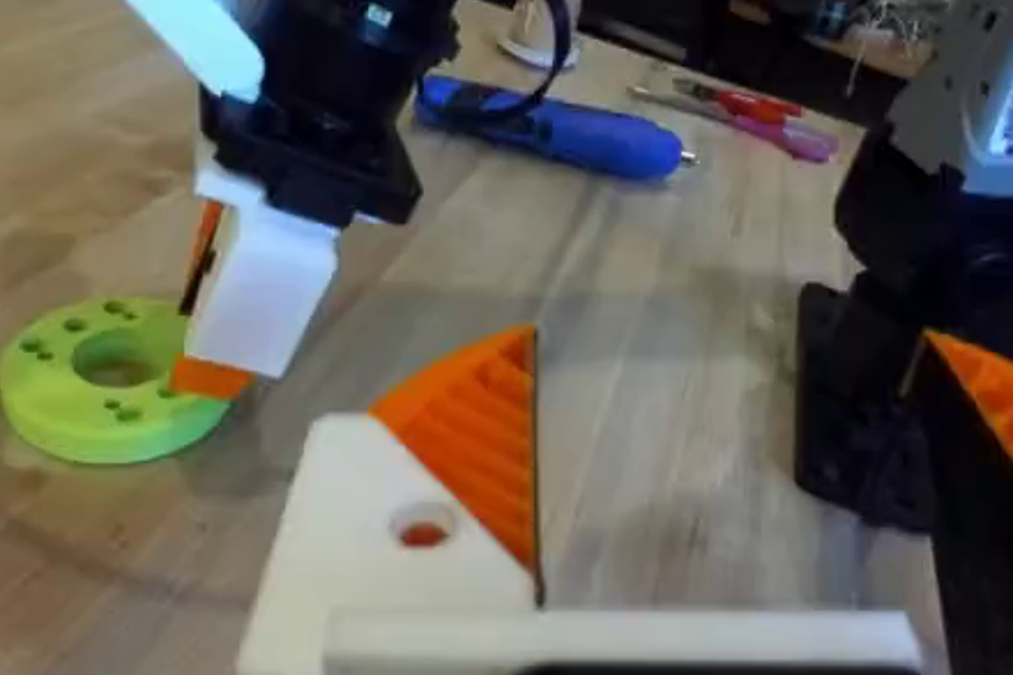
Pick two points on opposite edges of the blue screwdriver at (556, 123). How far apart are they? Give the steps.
Actual span ≈ 4.3 cm
Edges: (549, 158), (561, 101)
Span in pixels = sqrt((561 - 549)^2 + (158 - 101)^2) = 58 px
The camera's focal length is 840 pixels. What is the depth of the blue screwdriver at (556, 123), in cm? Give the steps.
Depth = focal length * actual span / span in pixels = 840 * 4.3 / 58 = 62.3 cm
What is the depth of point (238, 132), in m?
0.248
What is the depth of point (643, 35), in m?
1.808
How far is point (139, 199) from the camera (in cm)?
48.4
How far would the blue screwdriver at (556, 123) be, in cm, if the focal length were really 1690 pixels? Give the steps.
Depth = focal length * actual span / span in pixels = 1690 * 4.3 / 58 = 125.3 cm
